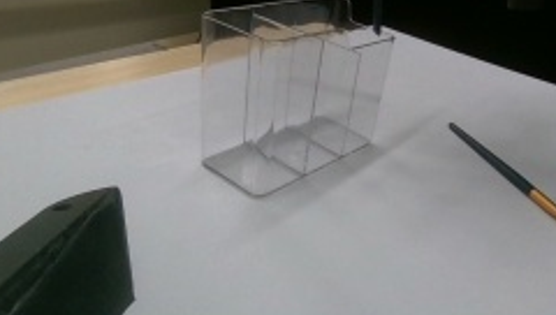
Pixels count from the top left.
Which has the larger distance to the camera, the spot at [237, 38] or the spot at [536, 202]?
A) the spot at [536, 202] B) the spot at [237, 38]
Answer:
A
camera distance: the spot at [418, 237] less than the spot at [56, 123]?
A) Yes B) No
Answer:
A
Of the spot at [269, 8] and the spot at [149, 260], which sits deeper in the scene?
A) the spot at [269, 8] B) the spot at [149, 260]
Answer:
A
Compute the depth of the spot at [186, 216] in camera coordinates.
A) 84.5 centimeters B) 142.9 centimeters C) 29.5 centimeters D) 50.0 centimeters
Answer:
C
